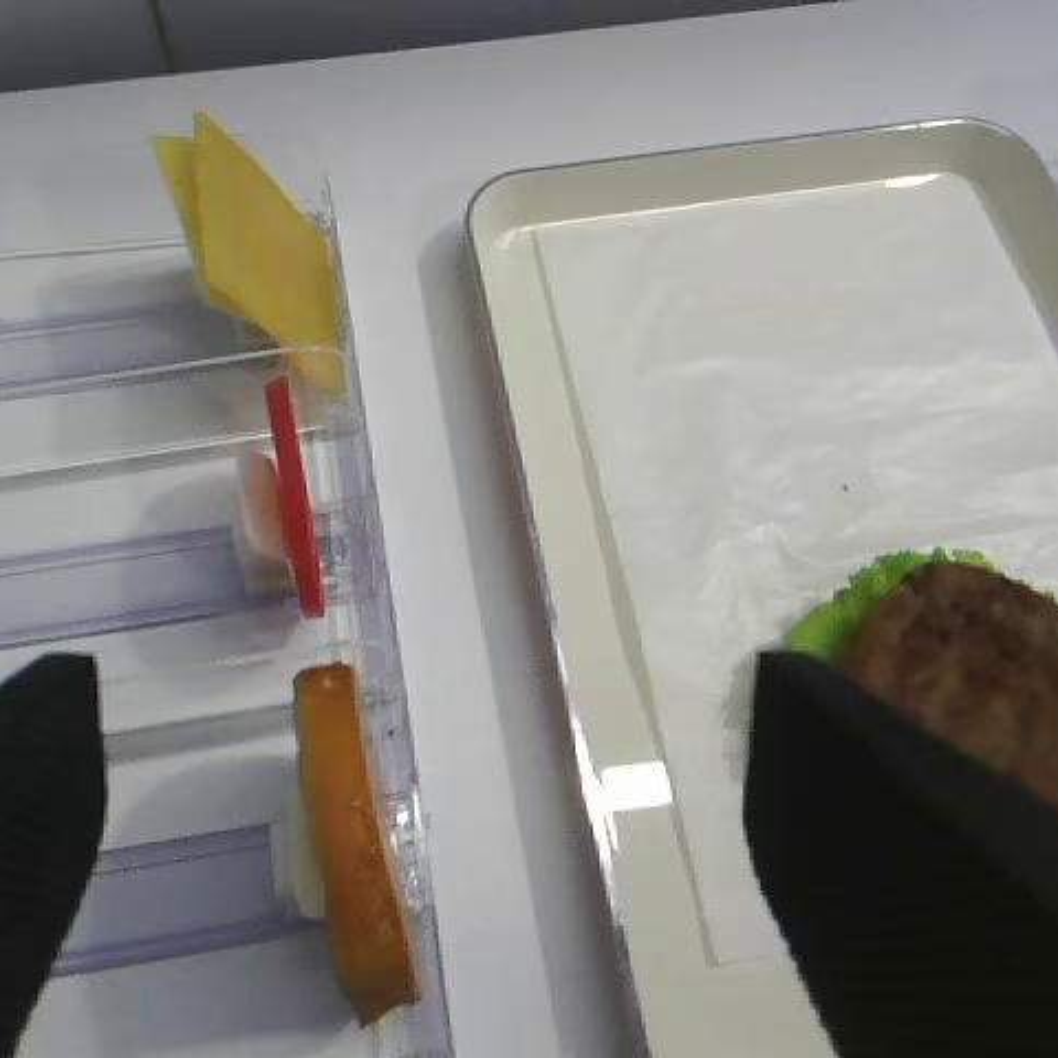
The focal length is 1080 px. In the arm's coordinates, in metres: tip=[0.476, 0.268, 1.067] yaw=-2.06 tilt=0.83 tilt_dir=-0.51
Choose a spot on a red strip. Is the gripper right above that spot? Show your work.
Red strip: at (296, 512)
Where the gripper would land: (408, 884)
Error right in the picture ~ -0.036 m
Error up in the picture ~ 0.119 m
Picture right, in the arm's axes = (cos(yaw), sin(yaw)) = (cos(-2.06), sin(-2.06)) = (-0.470, -0.883)
Picture up, in the arm's axes = (-sin(yaw), cos(yaw)) = (0.883, -0.470)
Move = error right * picture right + error up * picture up = -0.036 * (-0.470, -0.883) + 0.119 * (0.883, -0.470) = (0.122, -0.024) m
New position = tip + move = (0.476, 0.268) + (0.122, -0.024) = (0.598, 0.244) m
Distance to move = sqrt(0.122**2 + (-0.024)**2) = 0.124 m
Lined up (within 0.02 m)? 0.124 >= 0.02, so no
